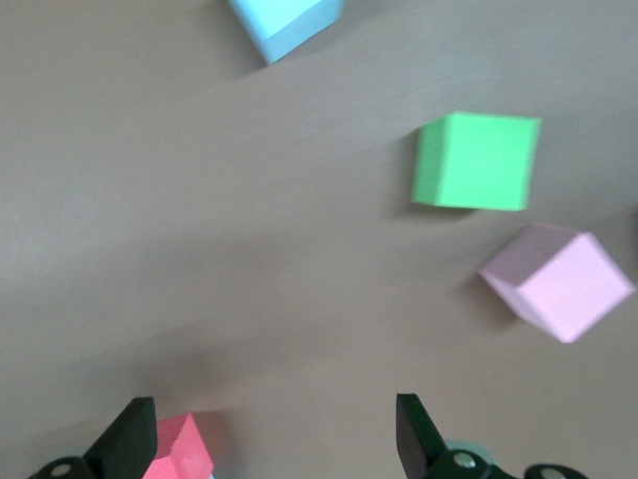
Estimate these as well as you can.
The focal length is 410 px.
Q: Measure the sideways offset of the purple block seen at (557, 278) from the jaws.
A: Best guess: 19.3 cm right.
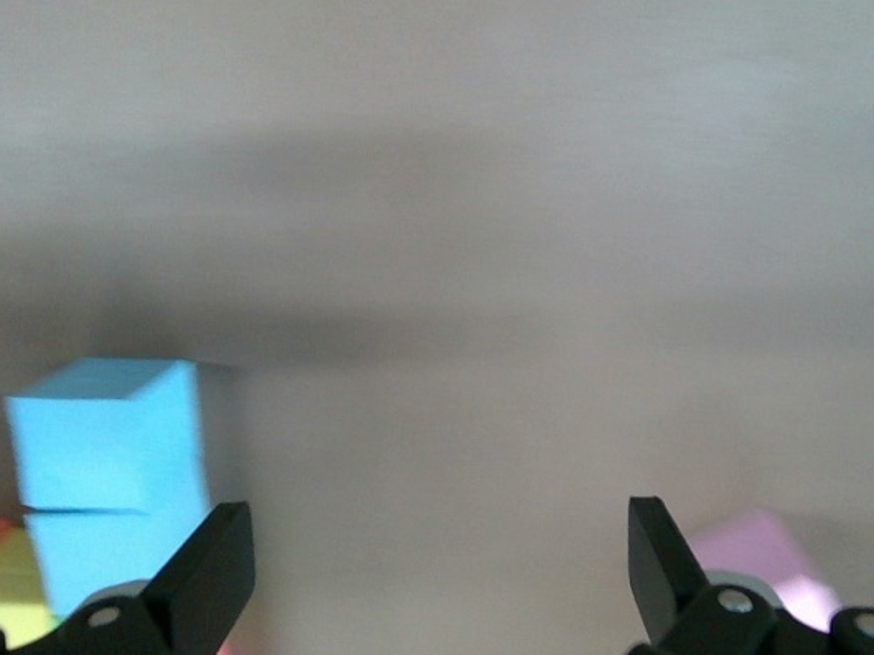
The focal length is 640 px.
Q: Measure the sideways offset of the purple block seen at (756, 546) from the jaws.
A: Best guess: 16.2 cm right.
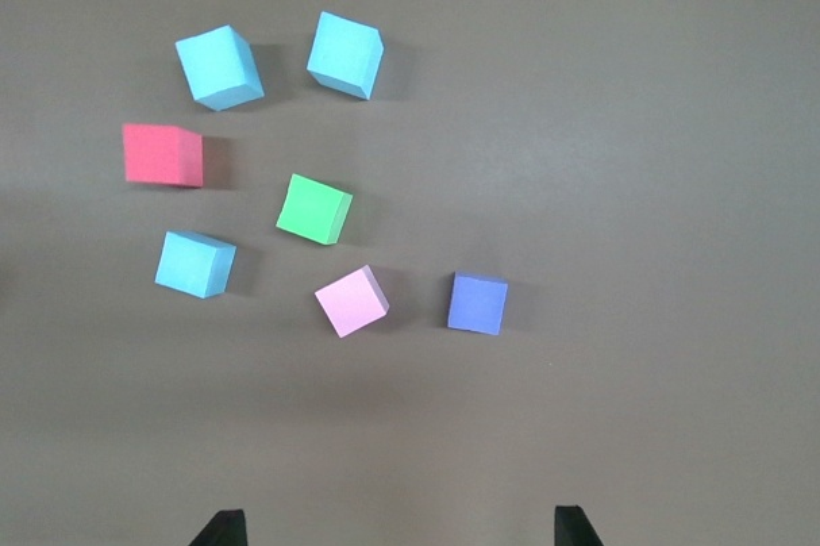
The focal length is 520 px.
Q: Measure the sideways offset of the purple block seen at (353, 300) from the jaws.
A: Best guess: 7.8 cm left.
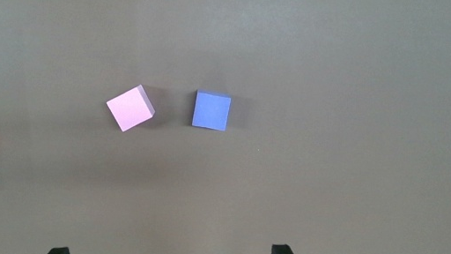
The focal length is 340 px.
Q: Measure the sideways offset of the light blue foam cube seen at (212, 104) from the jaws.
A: Best guess: 4.8 cm right.
